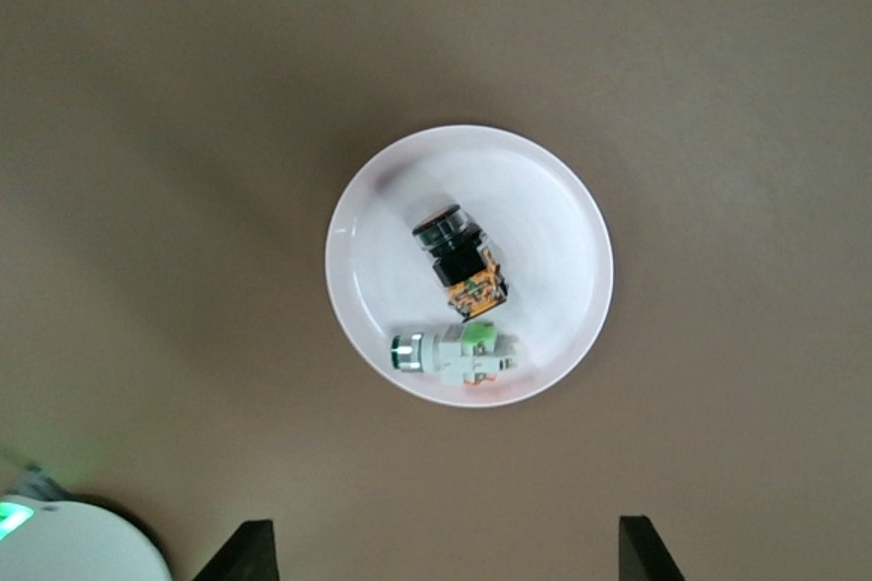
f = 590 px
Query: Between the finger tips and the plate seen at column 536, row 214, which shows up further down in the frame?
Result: the finger tips
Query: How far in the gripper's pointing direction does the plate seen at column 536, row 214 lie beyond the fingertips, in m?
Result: 0.211 m
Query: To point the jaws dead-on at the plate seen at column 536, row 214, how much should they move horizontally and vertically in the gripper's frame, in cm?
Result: right: 4.5 cm, up: 9.9 cm
